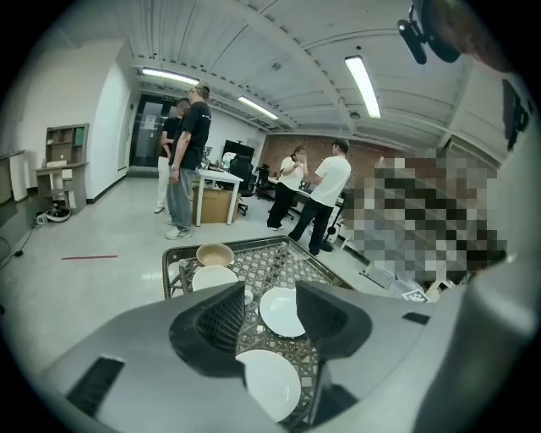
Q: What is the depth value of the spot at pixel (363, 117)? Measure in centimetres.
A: about 196.9cm
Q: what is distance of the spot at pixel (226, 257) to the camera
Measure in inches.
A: about 16.1in
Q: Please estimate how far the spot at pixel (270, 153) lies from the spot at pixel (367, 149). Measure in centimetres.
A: about 338.4cm
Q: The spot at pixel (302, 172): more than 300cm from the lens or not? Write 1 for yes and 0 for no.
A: 0
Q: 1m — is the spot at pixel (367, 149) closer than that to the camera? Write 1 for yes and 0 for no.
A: 0
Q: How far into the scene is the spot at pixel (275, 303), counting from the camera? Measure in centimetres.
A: about 33.2cm
